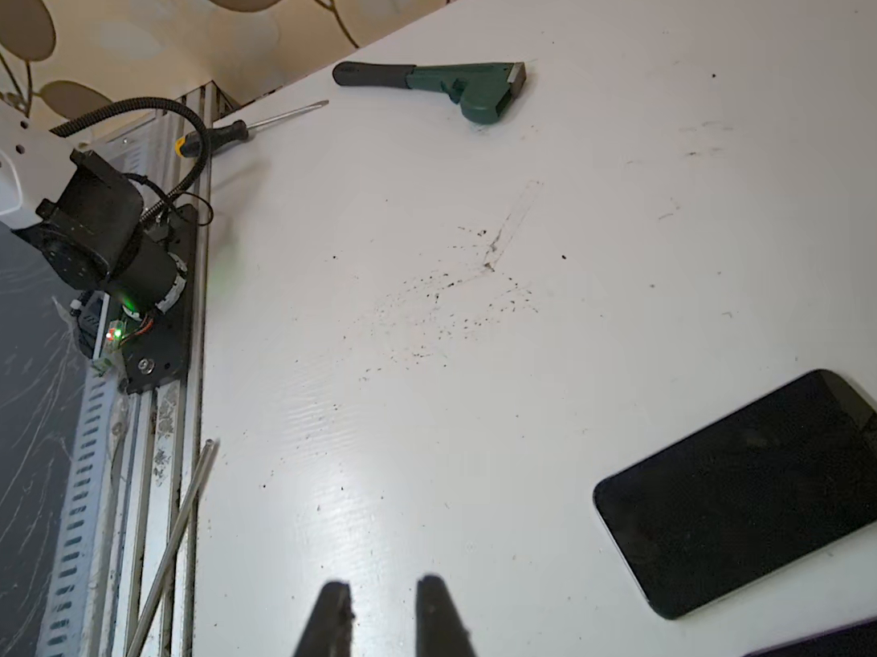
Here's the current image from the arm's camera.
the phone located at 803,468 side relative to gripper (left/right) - Right
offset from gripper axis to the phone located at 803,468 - 22.0 cm to the right, then 10.9 cm down
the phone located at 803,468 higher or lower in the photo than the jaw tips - Higher
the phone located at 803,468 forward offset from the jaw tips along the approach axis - 14.9 cm
